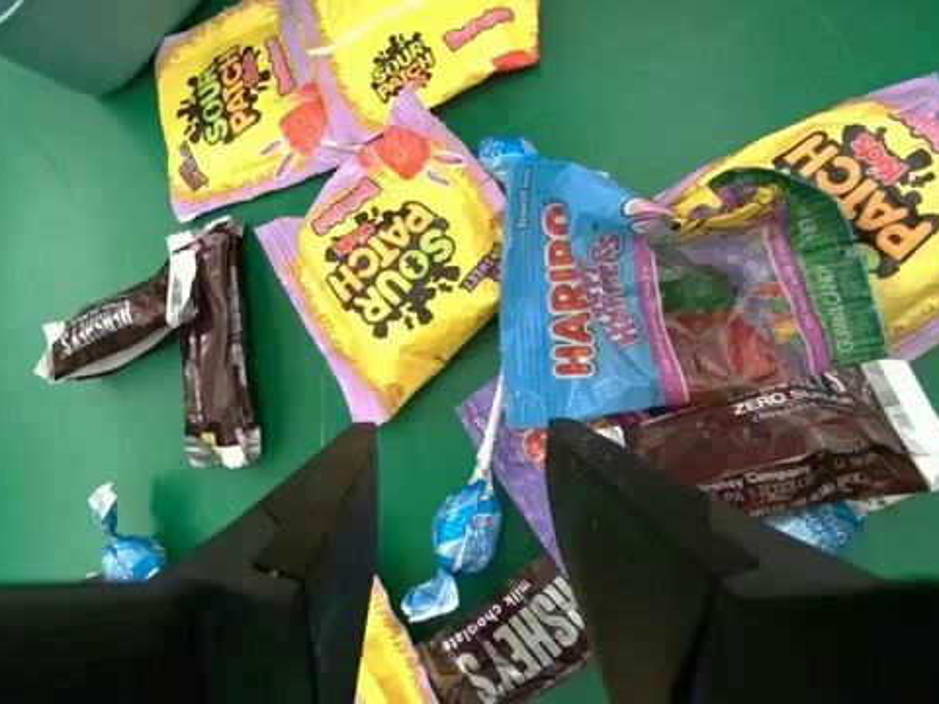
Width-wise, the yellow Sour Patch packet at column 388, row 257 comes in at 7cm.
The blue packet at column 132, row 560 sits 21cm from the camera.
